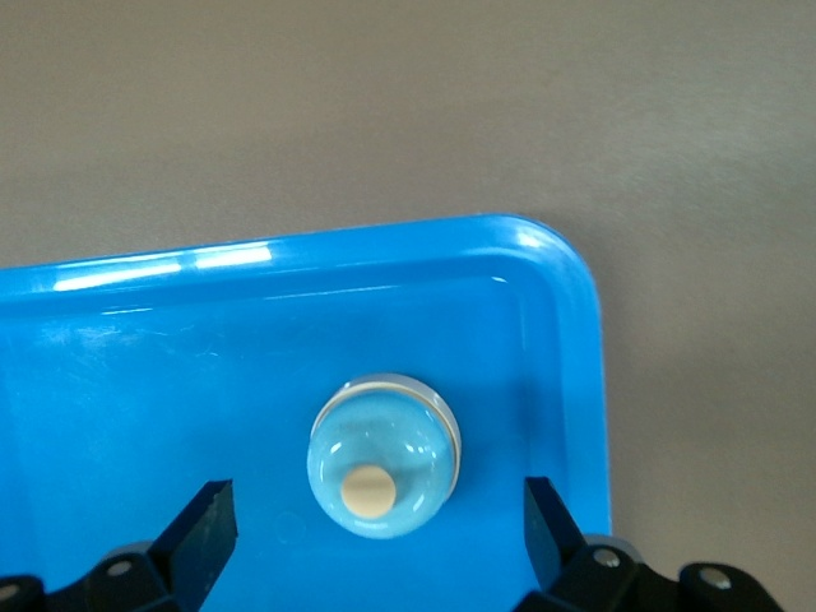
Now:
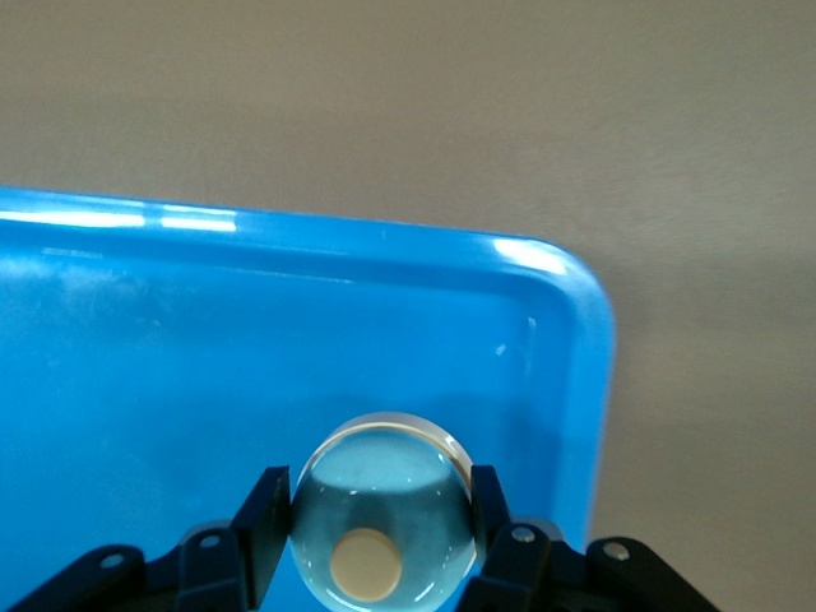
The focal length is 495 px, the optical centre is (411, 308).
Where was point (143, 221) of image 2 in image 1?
[122, 275]
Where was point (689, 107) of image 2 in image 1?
[642, 38]
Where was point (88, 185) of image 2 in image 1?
[79, 249]
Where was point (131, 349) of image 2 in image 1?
[149, 394]
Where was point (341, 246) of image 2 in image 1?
[307, 261]
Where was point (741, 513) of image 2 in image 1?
[786, 454]
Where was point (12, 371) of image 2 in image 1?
[52, 433]
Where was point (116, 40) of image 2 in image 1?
[73, 108]
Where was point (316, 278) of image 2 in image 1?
[300, 295]
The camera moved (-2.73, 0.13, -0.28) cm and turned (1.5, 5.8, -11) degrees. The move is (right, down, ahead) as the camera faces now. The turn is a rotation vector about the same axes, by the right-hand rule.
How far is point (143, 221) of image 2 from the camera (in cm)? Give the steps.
Match in image 1: (122, 275)
Lens distortion: small
With the camera's turn undone = (122, 275) rotated by (-1.5, -5.8, 11) degrees = (63, 223)
Parallax in x = 63 - 143 = -80 px
Pixels from centre = 63 - 411 = -348 px
Depth = (focal length * move right - pixels from centre * move ahead) / parallax = (495 * (-2.73) - (-348) * (-0.28)) / (-80) = (-1351.35 - 97.44) / (-80) = -1448.79 / (-80) = 18.1 cm
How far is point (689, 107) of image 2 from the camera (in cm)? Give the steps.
Match in image 1: (642, 38)
Lens distortion: small
With the camera's turn undone = (642, 38) rotated by (-1.5, -5.8, 11) degrees = (624, 107)
Parallax in x = 624 - 689 = -65 px
Pixels from centre = 624 - 411 = 213 px
Depth = (focal length * move right - pixels from centre * move ahead) / parallax = (495 * (-2.73) - 213 * (-0.28)) / (-65) = (-1351.35 - (-59.64)) / (-65) = -1291.71 / (-65) = 19.9 cm
